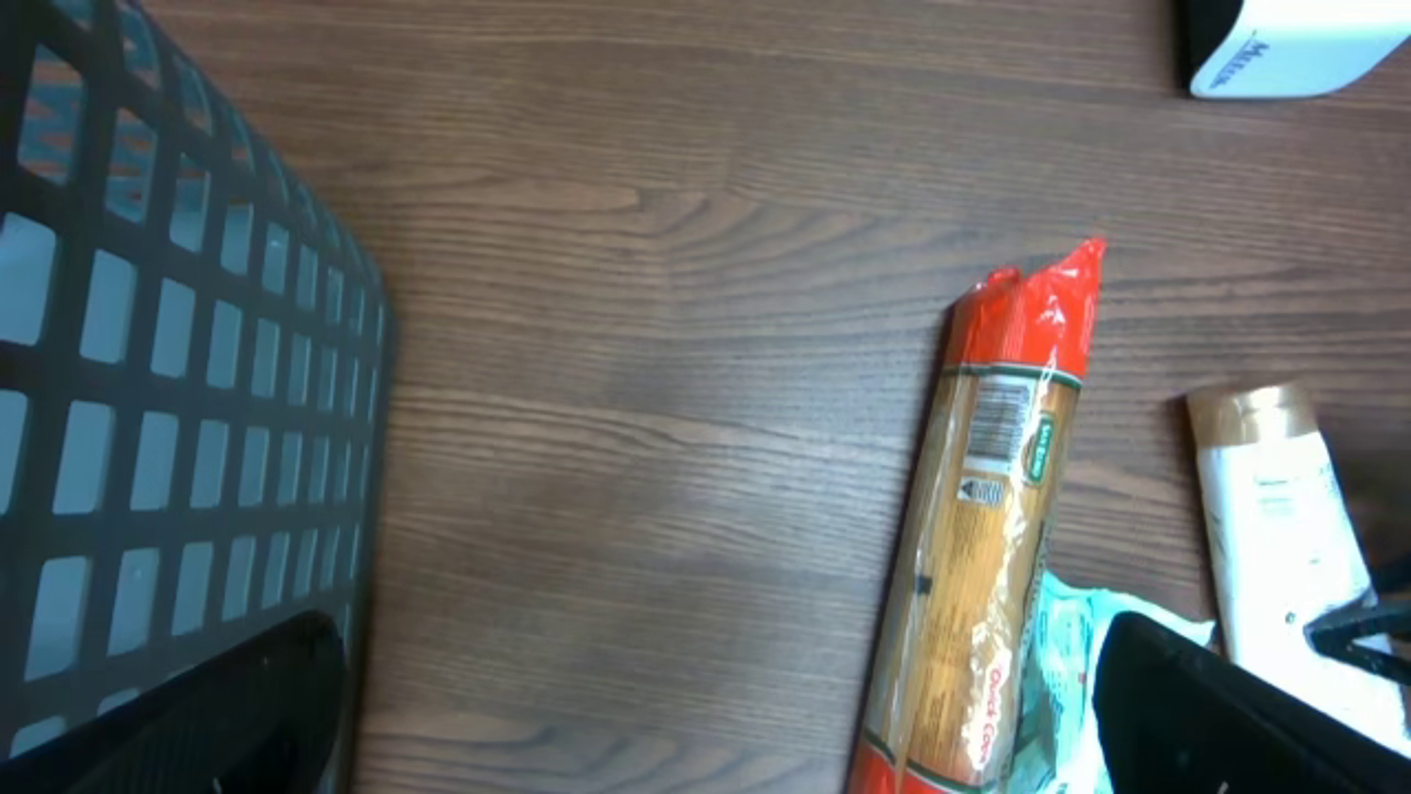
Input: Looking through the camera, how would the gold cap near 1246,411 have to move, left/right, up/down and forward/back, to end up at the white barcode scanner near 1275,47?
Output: 3.1 centimetres right / 18.1 centimetres up / 2.2 centimetres forward
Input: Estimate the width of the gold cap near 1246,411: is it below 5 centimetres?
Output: yes
